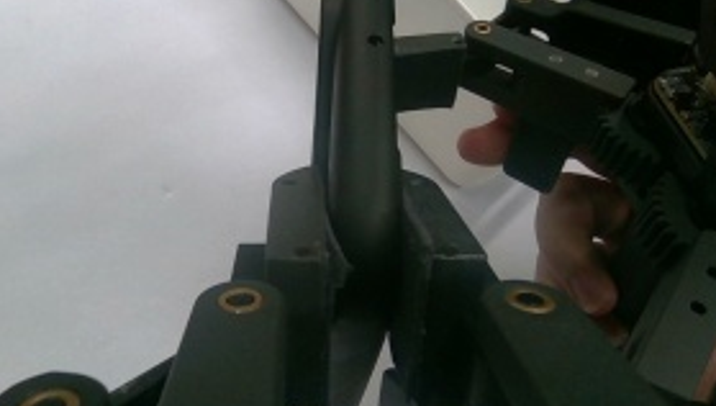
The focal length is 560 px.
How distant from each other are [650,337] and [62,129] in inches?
10.06

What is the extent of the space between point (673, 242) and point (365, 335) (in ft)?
0.28

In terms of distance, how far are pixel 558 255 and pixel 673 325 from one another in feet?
0.23

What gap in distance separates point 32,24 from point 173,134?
9.5 centimetres

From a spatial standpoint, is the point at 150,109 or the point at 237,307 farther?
the point at 150,109

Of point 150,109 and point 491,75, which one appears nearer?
point 491,75

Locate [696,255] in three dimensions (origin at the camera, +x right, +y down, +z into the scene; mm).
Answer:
(73, 11, 129)

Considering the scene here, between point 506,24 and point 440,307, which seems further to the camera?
point 506,24

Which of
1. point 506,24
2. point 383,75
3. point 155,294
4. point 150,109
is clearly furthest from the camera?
point 150,109

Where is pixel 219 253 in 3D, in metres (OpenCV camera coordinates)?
(-0.069, 0.025, 0.271)

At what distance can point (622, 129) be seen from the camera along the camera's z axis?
16.0 centimetres

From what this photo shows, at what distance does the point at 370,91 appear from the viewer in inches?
3.98

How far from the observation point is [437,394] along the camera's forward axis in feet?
0.28

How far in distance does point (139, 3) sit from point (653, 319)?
308 mm

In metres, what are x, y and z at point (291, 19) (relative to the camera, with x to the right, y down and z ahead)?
(-0.046, -0.123, 0.372)

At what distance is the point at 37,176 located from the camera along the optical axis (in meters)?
0.24

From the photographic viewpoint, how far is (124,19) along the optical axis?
1.008 ft

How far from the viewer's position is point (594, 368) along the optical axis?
0.06 metres

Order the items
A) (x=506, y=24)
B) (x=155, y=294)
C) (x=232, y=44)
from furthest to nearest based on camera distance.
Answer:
(x=232, y=44) → (x=155, y=294) → (x=506, y=24)

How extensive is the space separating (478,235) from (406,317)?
0.940ft

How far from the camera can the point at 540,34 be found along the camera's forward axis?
210 millimetres

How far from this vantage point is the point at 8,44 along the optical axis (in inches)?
10.44

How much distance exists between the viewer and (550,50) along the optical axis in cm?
17.1
